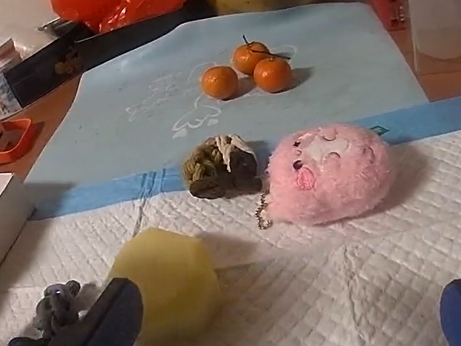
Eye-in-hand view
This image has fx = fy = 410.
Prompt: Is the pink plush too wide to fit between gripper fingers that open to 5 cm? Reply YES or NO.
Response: YES

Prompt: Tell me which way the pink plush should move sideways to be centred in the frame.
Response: Left

